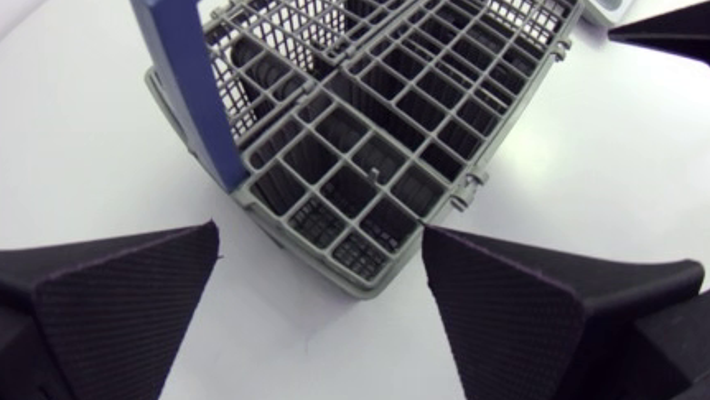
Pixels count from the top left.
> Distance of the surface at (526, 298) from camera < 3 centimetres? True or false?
false
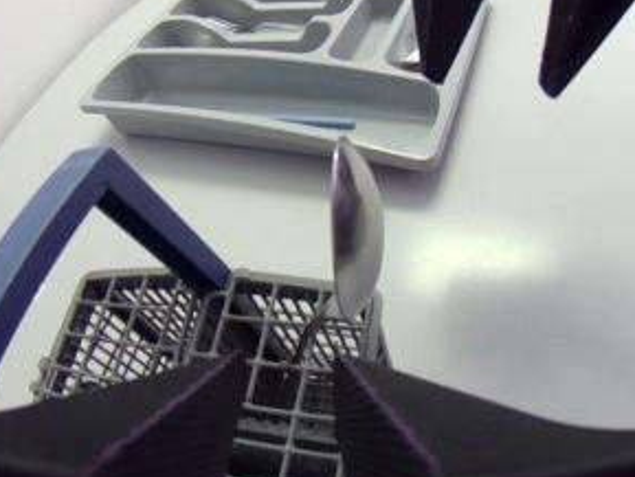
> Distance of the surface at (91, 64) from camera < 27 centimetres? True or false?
false
